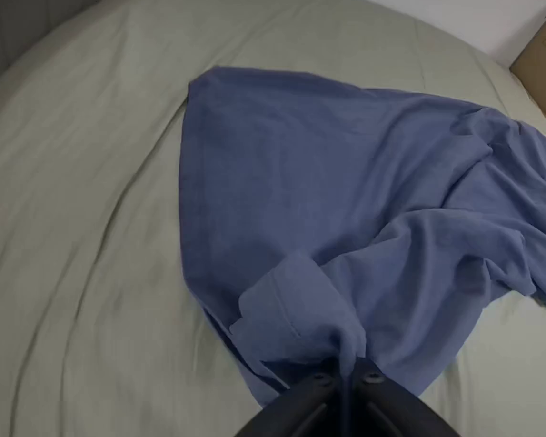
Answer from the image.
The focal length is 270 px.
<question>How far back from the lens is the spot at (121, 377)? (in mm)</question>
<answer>135</answer>
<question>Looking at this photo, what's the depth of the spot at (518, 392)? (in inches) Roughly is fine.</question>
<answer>5</answer>
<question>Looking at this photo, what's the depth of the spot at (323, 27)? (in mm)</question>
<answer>420</answer>
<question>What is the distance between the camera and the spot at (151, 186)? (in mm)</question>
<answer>202</answer>
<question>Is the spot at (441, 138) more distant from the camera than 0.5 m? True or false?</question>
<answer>False</answer>
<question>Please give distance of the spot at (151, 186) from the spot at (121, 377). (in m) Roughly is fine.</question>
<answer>0.14</answer>
